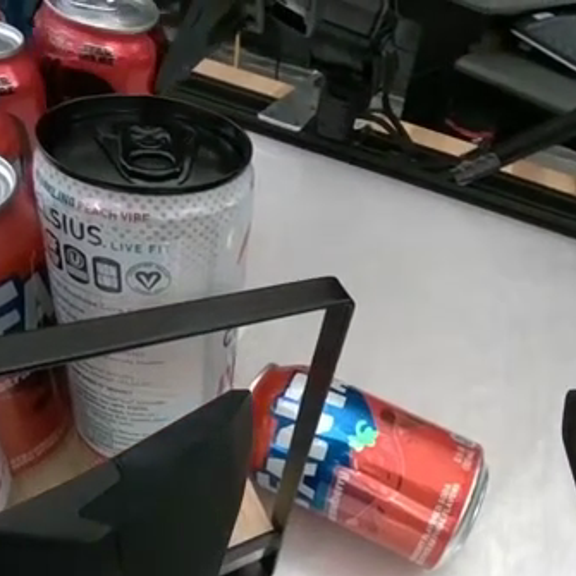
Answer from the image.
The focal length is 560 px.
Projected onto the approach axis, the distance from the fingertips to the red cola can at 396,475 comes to 0.115 meters.
